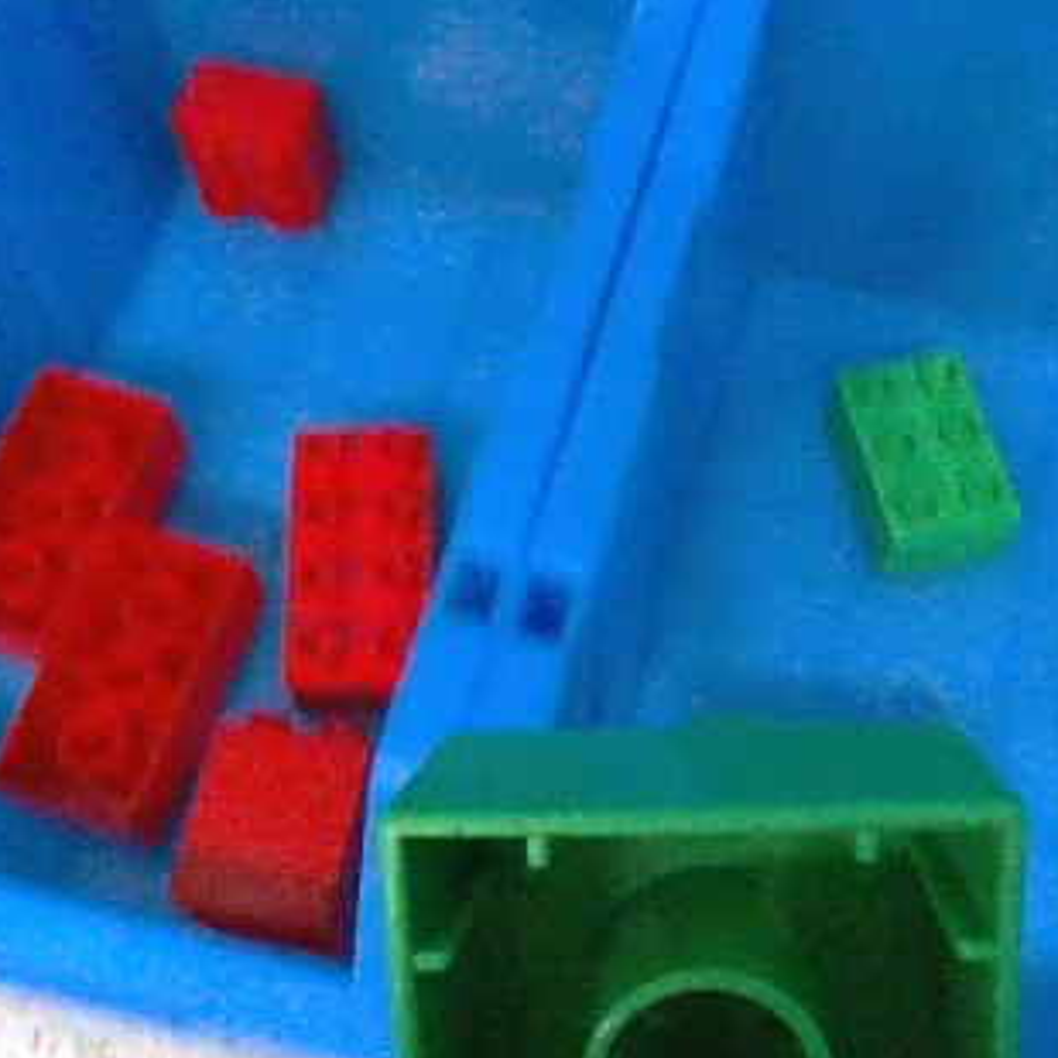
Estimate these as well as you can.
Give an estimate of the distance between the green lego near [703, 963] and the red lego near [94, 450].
11.0 in

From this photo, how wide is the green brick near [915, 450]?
1.4 in

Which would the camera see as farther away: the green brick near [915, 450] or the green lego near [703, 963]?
the green brick

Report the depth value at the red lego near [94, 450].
11.9 in

